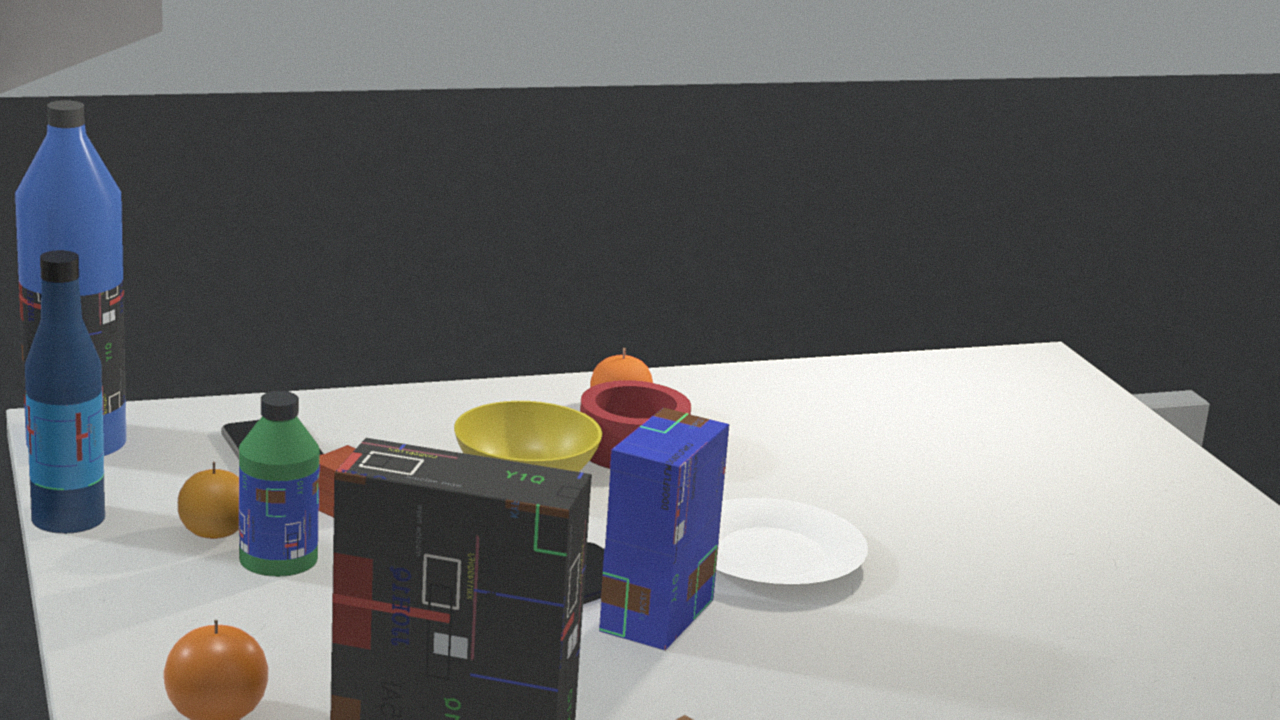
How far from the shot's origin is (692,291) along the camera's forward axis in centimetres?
489.6

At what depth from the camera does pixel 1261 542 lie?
1.895 m

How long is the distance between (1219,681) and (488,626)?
0.602 m

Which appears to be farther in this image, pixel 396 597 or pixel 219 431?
pixel 219 431

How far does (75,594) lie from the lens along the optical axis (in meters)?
1.662

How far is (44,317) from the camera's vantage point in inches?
67.00

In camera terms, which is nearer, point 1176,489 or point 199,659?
point 199,659

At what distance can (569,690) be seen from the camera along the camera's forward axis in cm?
147.4

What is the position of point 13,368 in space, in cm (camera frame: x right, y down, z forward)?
(-123.7, 1.7, 421.5)

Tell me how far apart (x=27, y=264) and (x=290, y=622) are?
0.421m

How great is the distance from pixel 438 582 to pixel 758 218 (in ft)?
13.323

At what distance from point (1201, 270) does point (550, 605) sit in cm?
415.8

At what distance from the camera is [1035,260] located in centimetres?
527.4

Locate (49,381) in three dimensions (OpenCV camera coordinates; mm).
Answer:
(-471, 17, 1703)

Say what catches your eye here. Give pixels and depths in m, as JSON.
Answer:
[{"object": "plate", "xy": [786, 542], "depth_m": 1.821}, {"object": "bottle", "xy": [64, 407], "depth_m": 1.712}]

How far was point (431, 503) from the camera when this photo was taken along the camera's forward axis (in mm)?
1407

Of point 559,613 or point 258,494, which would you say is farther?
point 258,494

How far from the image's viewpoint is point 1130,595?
1783 mm
